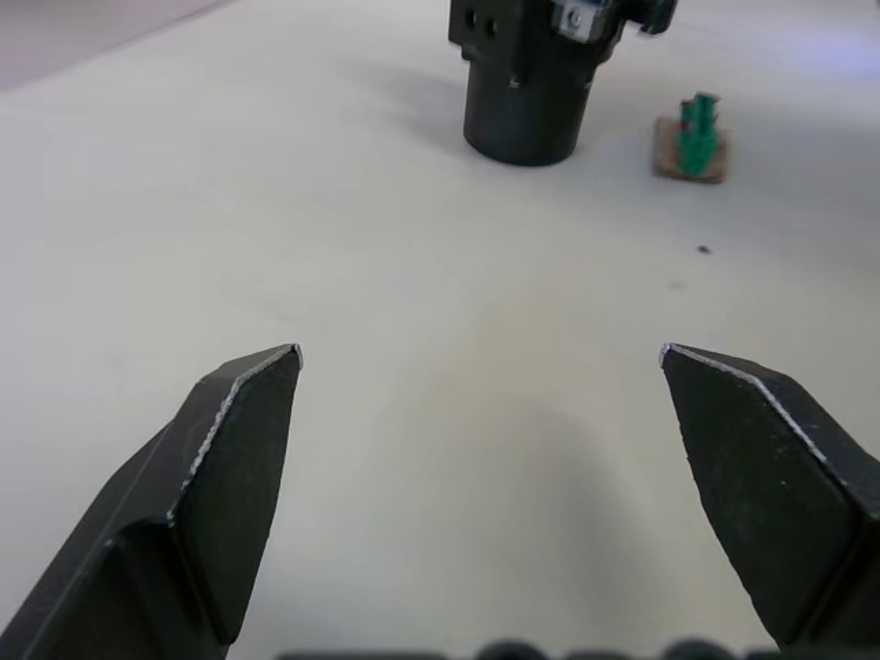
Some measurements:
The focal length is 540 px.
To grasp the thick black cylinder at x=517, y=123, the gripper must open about 4.6 cm.
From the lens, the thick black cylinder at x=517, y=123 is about 20.8 cm away.
